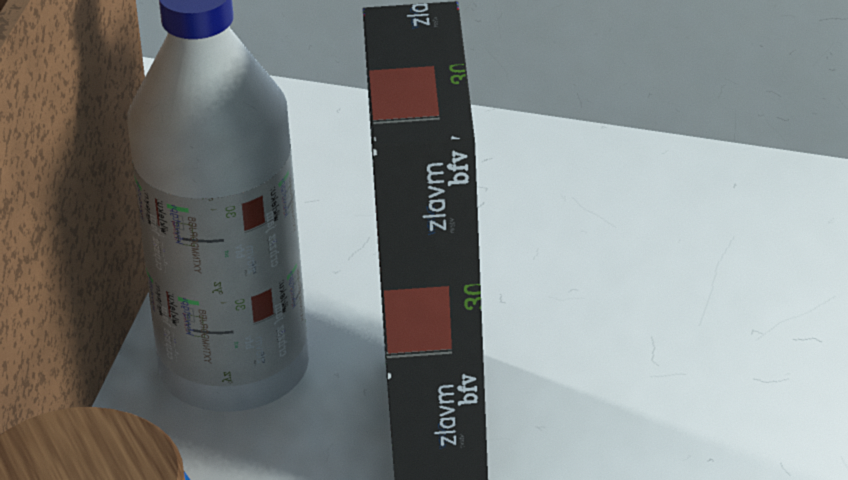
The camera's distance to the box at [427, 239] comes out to 1.23 m.
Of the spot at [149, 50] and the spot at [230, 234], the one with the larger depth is the spot at [149, 50].
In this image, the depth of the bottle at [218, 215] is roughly 1.29 m.
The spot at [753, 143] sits 1.77 m from the camera.
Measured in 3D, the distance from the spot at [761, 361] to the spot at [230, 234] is 0.25 m.
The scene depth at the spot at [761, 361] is 1.38 m.
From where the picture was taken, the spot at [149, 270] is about 1.34 m away.
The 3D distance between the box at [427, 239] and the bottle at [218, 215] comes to 0.11 m.
